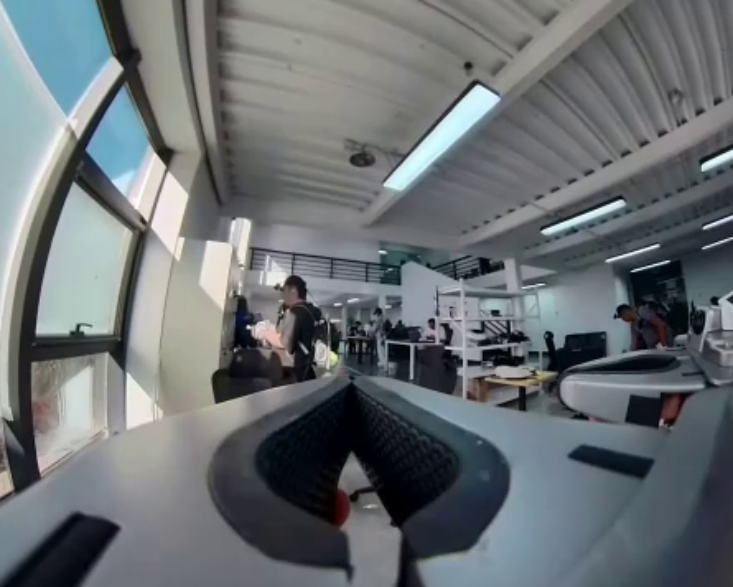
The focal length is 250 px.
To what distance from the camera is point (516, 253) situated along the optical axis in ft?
13.617

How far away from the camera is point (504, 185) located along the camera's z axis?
8.347ft

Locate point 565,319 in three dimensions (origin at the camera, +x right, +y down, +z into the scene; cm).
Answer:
(394.1, 60.9, 433.2)

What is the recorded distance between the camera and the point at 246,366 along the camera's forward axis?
140.2 centimetres

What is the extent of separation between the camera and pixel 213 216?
2363 mm

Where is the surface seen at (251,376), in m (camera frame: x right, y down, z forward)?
(-0.681, 0.517, 1.400)

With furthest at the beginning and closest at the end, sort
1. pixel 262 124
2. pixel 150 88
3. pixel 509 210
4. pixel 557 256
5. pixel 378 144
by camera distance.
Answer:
pixel 557 256 > pixel 509 210 > pixel 378 144 > pixel 262 124 > pixel 150 88

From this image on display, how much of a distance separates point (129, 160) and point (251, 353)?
1.539 meters

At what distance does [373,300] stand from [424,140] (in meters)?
3.645

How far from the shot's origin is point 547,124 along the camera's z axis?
5.116ft

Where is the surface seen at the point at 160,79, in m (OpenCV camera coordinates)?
(-1.161, -1.177, 0.822)

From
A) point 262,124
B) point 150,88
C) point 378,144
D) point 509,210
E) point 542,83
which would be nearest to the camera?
point 150,88

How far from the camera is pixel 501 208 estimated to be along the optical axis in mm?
3088

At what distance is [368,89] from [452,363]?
6.594ft

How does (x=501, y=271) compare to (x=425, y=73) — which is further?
(x=501, y=271)

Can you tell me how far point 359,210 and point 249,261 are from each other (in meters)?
2.568

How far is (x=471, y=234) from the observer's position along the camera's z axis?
3.725 meters

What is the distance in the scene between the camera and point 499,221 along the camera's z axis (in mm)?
3278

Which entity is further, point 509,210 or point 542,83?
point 509,210

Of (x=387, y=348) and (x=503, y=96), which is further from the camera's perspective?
(x=387, y=348)

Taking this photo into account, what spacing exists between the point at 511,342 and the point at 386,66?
13.266ft

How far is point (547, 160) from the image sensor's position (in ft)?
6.659

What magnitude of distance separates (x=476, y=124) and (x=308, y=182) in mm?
1849
